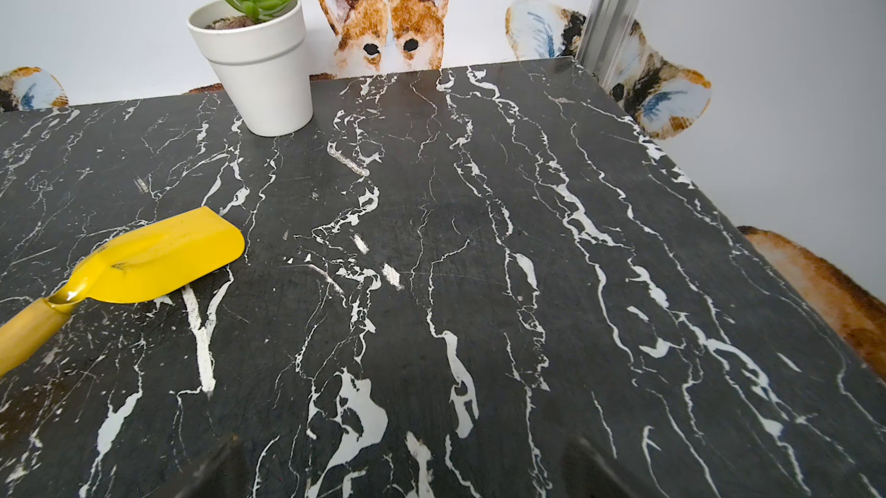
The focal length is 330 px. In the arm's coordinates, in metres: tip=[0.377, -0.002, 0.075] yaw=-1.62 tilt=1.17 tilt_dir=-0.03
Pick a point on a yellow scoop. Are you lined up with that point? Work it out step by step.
Yellow scoop: at (157, 257)
Going straight down, the gripper lands at: (413, 487)
Offset right in the picture ≈ -0.152 m
Offset up in the picture ≈ 0.105 m
Picture right, in the arm's axes = (cos(yaw), sin(yaw)) = (cos(-1.62), sin(-1.62)) = (-0.049, -0.999)
Picture up, in the arm's axes = (-sin(yaw), cos(yaw)) = (0.999, -0.049)
Move = offset right × picture right + offset up × picture up = -0.152 × (-0.049, -0.999) + 0.105 × (0.999, -0.049) = (0.112, 0.147) m
Goal = tip + move = (0.377, -0.002) + (0.112, 0.147) = (0.489, 0.145) m
Distance to move = √(0.112² + 0.147²) = 0.185 m
Lined up (within 0.02 m)? 0.185 ≥ 0.02, so no
